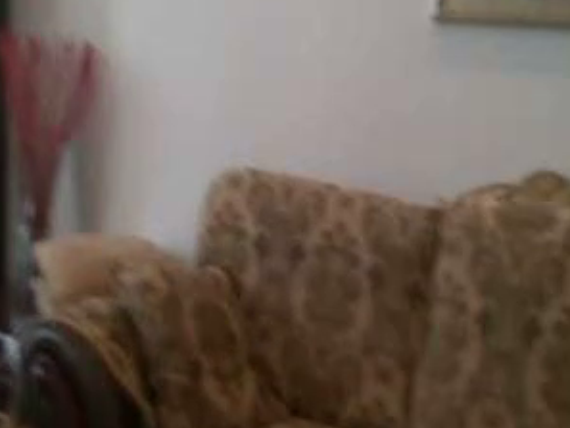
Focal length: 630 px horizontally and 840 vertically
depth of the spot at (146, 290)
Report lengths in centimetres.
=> 158.0 centimetres.
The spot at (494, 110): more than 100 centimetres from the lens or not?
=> Yep.
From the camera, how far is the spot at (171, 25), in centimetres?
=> 241.3 centimetres.
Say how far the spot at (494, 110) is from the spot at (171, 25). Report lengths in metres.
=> 1.201 metres.
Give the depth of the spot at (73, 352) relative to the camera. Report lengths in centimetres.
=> 145.6 centimetres.
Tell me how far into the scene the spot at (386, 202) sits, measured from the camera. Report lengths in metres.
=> 1.810 metres.
